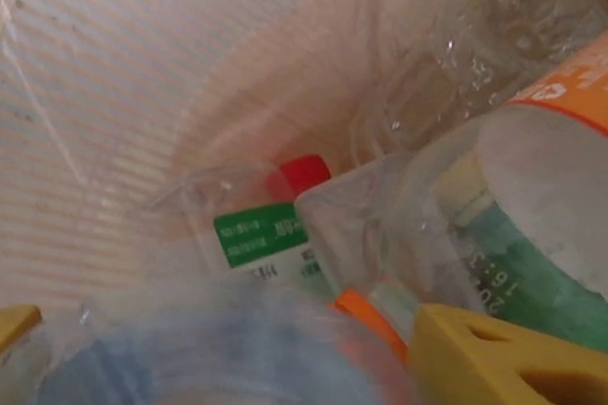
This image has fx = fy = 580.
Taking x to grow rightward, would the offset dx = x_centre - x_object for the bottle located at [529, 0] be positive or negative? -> negative
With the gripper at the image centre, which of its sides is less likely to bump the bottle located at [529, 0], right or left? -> left
